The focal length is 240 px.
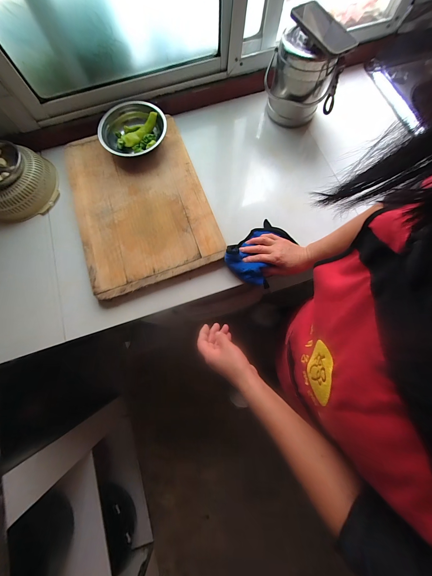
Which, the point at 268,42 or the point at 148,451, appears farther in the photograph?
the point at 148,451

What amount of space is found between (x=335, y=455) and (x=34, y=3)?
0.957m

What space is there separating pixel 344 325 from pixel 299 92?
0.655 meters

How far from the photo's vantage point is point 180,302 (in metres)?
0.576

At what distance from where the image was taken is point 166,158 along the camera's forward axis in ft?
2.094

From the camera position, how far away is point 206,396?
1.376 metres

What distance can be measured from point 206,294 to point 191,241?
0.454 ft

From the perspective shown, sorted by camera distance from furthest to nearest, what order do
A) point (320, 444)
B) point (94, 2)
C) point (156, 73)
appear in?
point (156, 73)
point (94, 2)
point (320, 444)

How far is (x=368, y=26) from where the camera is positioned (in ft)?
2.105

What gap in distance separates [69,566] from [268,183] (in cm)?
139.6

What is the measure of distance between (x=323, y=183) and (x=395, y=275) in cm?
68.5

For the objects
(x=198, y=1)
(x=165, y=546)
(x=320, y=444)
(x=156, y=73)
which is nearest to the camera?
(x=320, y=444)

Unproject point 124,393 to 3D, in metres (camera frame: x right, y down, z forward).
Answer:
(-0.460, 0.508, 1.227)

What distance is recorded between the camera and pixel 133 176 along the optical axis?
0.626 metres

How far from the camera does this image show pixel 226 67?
63.8 centimetres

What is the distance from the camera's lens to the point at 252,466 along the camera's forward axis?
1412 millimetres

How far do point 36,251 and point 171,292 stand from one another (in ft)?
1.289

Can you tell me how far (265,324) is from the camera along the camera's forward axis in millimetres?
1333

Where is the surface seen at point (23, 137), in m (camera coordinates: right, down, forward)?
(-0.574, -0.453, 0.634)

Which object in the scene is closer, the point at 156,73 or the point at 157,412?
the point at 156,73

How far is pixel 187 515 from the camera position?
126.2 centimetres

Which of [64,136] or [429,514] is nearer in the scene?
[429,514]

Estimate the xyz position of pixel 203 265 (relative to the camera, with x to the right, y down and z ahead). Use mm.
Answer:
(-31, -63, 570)
